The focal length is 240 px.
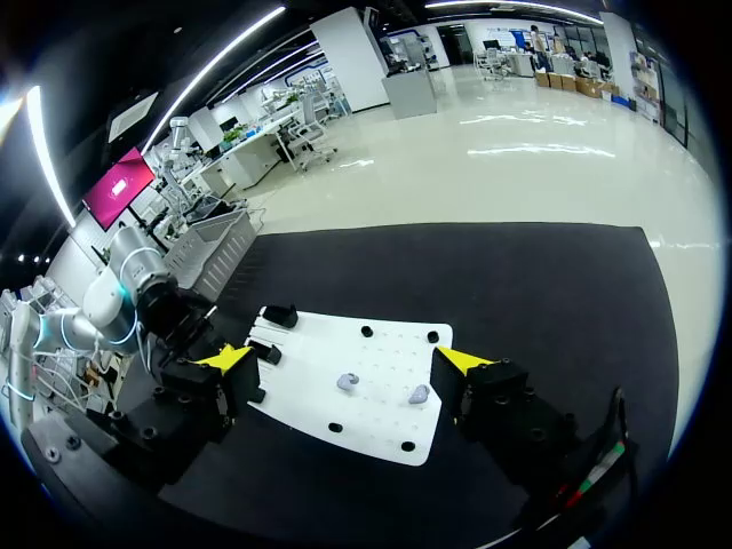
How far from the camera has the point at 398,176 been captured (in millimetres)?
2084

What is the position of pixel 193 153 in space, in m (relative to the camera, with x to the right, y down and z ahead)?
(-2.067, -1.481, 2.411)

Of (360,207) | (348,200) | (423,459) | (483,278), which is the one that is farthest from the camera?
(348,200)

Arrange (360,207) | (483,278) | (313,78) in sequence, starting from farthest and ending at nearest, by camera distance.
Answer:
(313,78) > (360,207) > (483,278)

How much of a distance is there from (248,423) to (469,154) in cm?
244.0

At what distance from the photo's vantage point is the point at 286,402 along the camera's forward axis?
261mm

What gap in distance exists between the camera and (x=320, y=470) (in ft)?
0.627

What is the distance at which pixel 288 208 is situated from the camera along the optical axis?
2484mm

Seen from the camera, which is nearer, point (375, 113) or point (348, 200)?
point (348, 200)

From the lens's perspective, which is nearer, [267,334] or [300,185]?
[267,334]

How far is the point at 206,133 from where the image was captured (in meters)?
4.418

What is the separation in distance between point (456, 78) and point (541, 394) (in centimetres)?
694.6

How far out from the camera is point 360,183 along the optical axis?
2.244 m

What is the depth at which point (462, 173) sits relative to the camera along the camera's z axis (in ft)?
5.808

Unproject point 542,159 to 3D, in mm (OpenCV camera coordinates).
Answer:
(1686, -953, 1485)

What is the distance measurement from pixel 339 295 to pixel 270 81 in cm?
695.3

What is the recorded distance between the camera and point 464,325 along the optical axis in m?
0.248

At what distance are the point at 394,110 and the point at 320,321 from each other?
3.942 m

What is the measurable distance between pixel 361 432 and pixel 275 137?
14.863 feet

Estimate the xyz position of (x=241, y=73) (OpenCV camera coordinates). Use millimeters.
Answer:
(-2534, -4451, 3786)

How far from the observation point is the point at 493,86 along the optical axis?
3400 mm

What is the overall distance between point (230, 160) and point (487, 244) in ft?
13.246

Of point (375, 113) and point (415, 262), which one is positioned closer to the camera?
point (415, 262)
